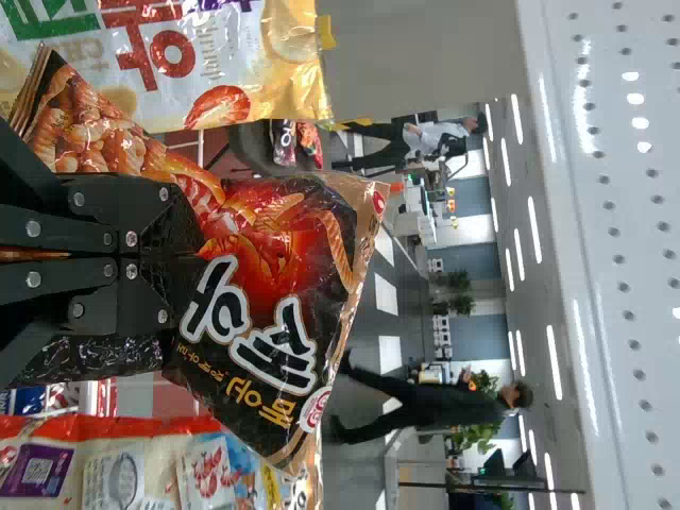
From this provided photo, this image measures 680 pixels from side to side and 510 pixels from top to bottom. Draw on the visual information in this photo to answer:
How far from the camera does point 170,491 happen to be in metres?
0.239

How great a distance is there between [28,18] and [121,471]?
27.4 centimetres

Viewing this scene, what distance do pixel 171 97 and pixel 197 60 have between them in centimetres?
3.2

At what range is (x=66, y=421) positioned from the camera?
247 mm

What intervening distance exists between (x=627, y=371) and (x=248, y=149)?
0.927 meters

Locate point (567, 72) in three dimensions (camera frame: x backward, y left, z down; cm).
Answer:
(-26.2, -14.1, -11.4)

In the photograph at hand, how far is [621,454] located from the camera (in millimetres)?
221

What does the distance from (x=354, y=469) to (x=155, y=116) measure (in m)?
4.276

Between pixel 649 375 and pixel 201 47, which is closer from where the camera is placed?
pixel 649 375

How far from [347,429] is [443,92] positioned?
311.4 cm

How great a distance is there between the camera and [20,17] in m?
0.250

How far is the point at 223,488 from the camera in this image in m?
0.247

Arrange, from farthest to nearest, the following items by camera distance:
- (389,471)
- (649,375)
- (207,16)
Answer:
(389,471) → (207,16) → (649,375)

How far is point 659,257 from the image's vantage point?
0.232 metres

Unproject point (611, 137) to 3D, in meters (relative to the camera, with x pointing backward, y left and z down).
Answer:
(-0.249, -0.160, -0.069)

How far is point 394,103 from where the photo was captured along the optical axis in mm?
2151

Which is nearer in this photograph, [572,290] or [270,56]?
[572,290]

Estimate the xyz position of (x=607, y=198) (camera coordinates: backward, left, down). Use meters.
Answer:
(-0.244, -0.154, -0.032)

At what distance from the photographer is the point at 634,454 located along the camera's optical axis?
0.721ft

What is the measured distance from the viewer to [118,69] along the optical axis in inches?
10.88

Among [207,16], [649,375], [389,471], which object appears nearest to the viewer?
[649,375]

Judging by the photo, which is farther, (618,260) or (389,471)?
(389,471)

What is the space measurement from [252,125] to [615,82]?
895mm
